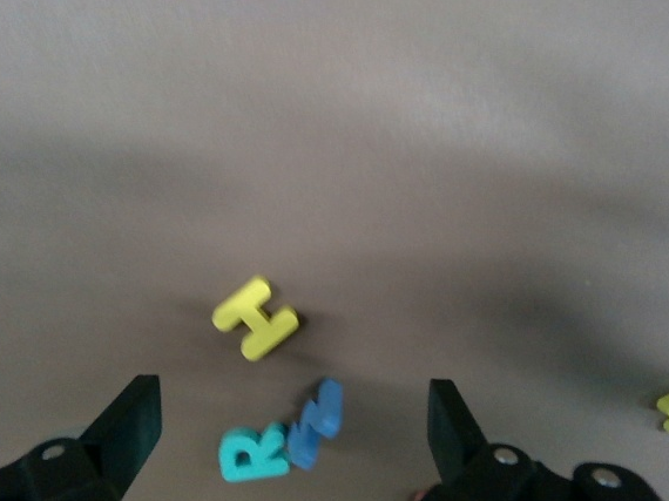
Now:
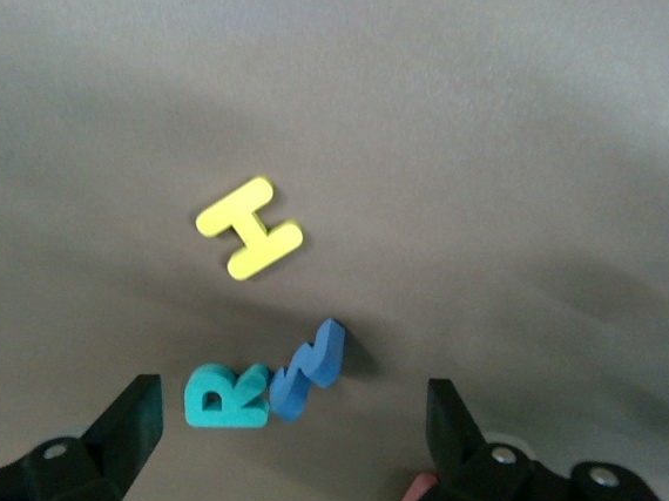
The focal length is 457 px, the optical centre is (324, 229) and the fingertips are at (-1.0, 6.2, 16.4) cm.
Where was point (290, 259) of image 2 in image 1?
[291, 339]
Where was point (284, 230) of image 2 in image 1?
[282, 316]
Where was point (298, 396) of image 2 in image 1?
[311, 447]
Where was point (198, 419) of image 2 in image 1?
[233, 474]
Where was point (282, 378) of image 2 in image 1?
[296, 432]
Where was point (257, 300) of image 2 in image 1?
[269, 375]
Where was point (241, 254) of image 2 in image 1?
[250, 338]
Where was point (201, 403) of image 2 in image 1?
[233, 460]
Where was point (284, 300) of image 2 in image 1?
[290, 371]
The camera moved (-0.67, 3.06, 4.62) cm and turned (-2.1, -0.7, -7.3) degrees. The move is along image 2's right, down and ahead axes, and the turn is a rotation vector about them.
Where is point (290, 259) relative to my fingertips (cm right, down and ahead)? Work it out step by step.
Same point in image 1: (291, 339)
Lens distortion: small
With the camera's turn undone = (291, 339) rotated by (2.1, 0.7, 7.3) degrees = (284, 317)
Shift in y = 317 - 259 = 58 px
Pixels from centre = 317 - 229 = 88 px
Depth = (focal length × move down - pixels from centre × move ahead) / shift = (457 × 3.06 - 88 × 4.62) / 58 = (1398.42 - 406.56) / 58 = 991.86 / 58 = 17.1 cm
Right of the camera = (x - centre x) × depth / focal length = (290 - 324) × 17.1 / 457 = -1.3 cm
Down from the camera = (y - centre y) × depth / focal length = (259 - 229) × 17.1 / 457 = 1.1 cm
Offset = (right, down, depth) - fingertips = (-1.3, 1.1, 17.1) - (-1.0, 6.2, 16.4) = (-0.3, -5.1, 0.7) cm
Between the fingers? no
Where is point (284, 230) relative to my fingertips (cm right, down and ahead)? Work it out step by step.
Same point in image 1: (282, 316)
Lens distortion: small
With the camera's turn undone = (282, 316) rotated by (2.1, 0.7, 7.3) degrees = (278, 293)
Shift in y = 293 - 230 = 63 px
Pixels from centre = 293 - 229 = 64 px
Depth = (focal length × move down - pixels from centre × move ahead) / shift = (457 × 3.06 - 64 × 4.62) / 63 = (1398.42 - 295.68) / 63 = 1102.74 / 63 = 17.5 cm
Right of the camera = (x - centre x) × depth / focal length = (284 - 324) × 17.5 / 457 = -1.5 cm
Down from the camera = (y - centre y) × depth / focal length = (230 - 229) × 17.5 / 457 = 0.0 cm
Offset = (right, down, depth) - fingertips = (-1.5, 0.0, 17.5) - (-1.0, 6.2, 16.4) = (-0.5, -6.2, 1.1) cm
Between the fingers? no
